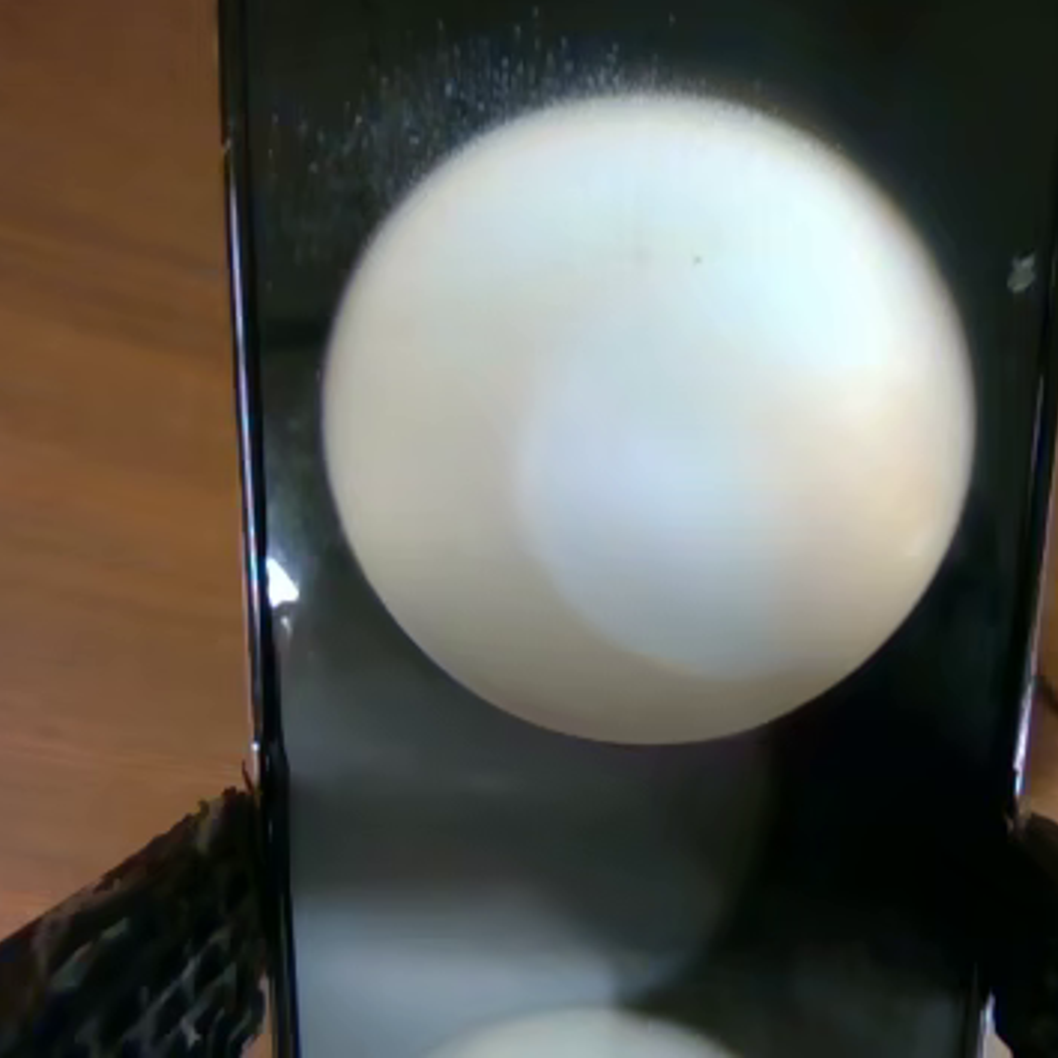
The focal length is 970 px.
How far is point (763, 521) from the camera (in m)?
0.087
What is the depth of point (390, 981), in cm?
9.8
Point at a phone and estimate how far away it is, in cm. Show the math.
Position in the image: (718, 892)
Endpoints: (246, 520), (1044, 520)
Apparent span = 1044 − 246 = 798 px
Actual span ≈ 7.4 cm
Distance = focal length × actual span ÷ apparent span = 970 × 7.4 ÷ 798 = 9.0 cm
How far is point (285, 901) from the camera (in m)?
0.095
